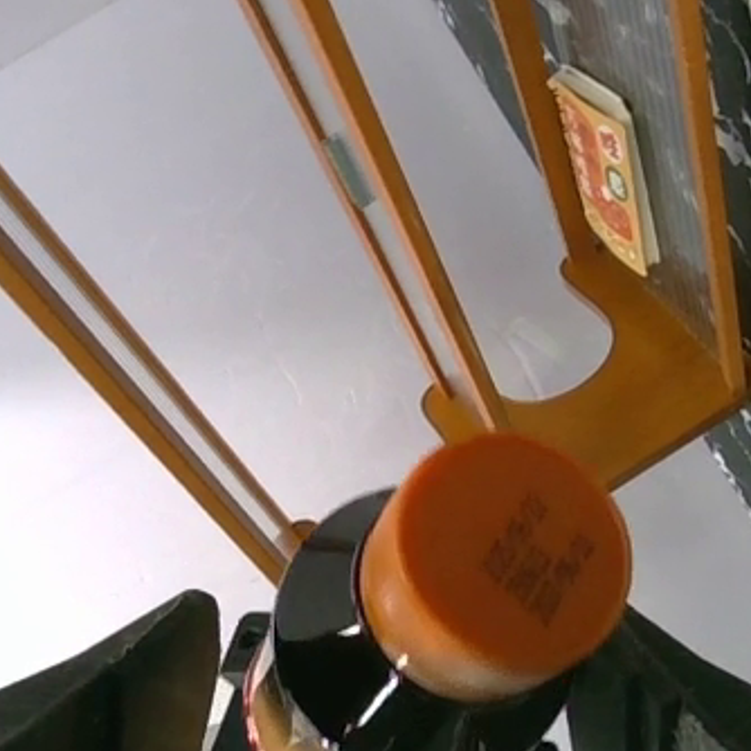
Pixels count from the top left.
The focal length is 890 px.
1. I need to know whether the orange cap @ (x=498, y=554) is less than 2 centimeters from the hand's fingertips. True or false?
False
